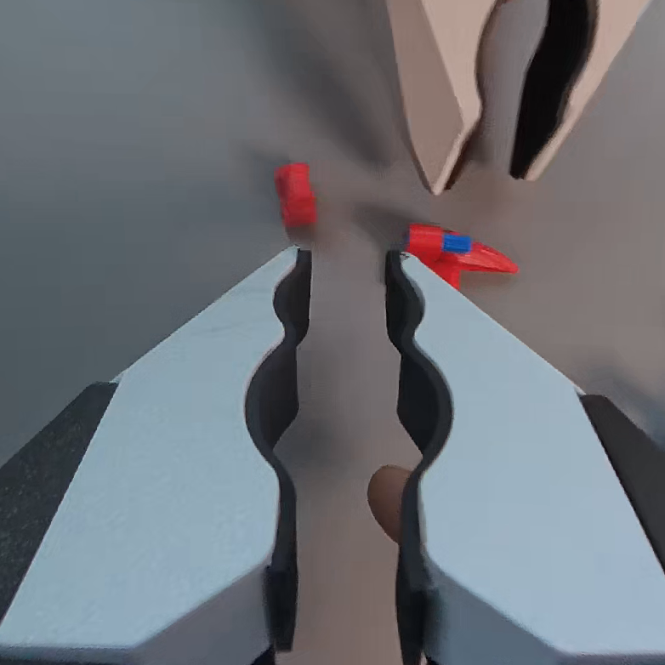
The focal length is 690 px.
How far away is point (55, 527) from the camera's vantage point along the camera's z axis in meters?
0.076

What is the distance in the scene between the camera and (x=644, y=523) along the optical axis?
75 millimetres

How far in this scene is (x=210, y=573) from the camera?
7.1 cm

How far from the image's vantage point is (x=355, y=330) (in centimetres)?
17.2

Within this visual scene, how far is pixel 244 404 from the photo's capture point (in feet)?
0.302
